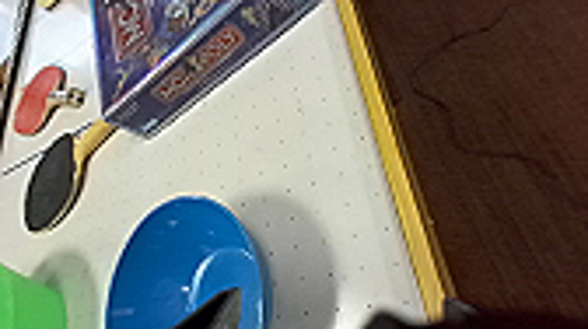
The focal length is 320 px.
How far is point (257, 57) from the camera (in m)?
0.33
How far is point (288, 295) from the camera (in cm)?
24.3
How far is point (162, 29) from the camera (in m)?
0.32
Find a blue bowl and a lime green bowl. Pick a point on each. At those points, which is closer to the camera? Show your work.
Blue bowl: pixel (190, 257), depth ≈ 27.9 cm
Lime green bowl: pixel (33, 302), depth ≈ 32.9 cm
Depths: 27.9 < 32.9
Closer: blue bowl
